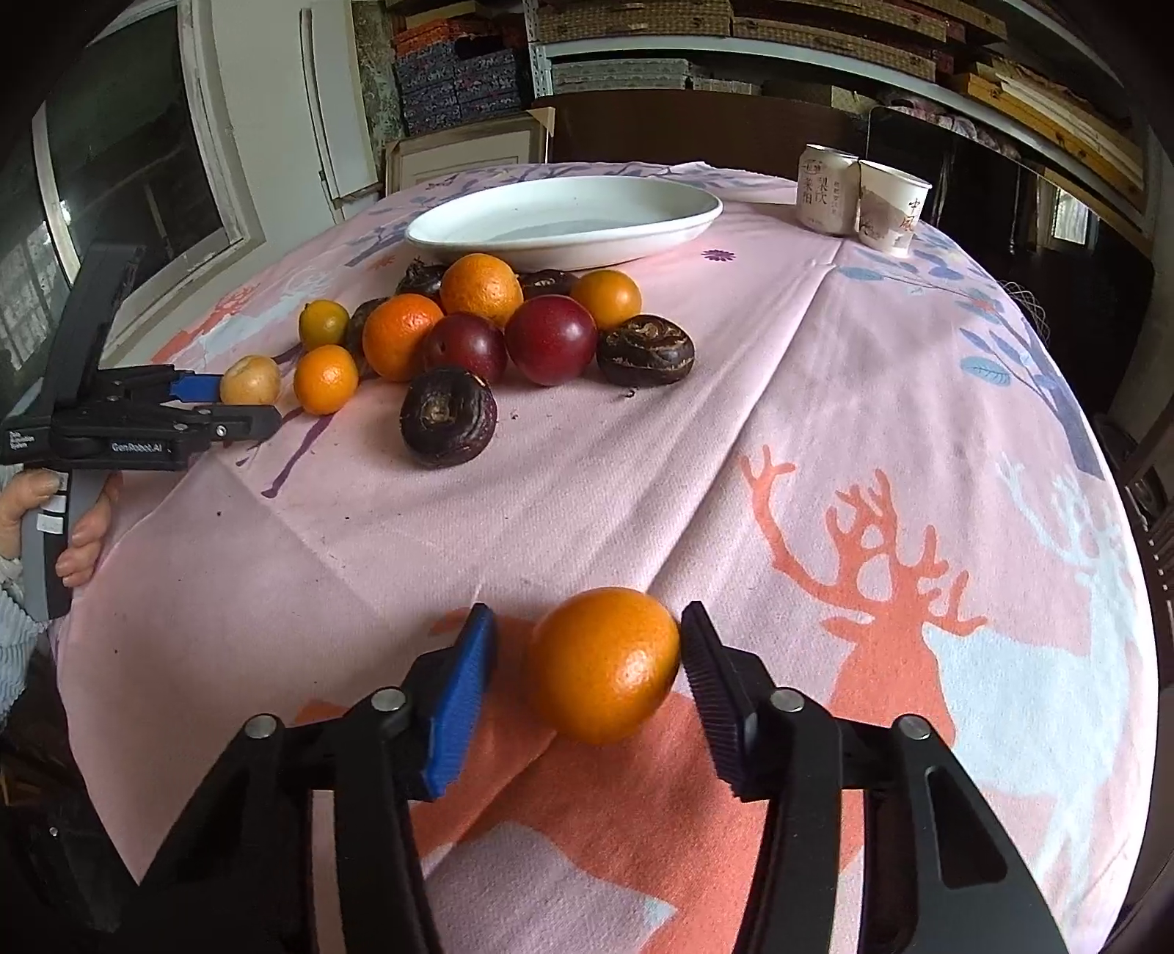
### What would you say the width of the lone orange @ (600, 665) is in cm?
That'd be about 3.5 cm.

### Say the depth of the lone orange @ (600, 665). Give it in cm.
It's about 9.2 cm away.

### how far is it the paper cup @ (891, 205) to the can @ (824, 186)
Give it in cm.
It comes to 6.8 cm.

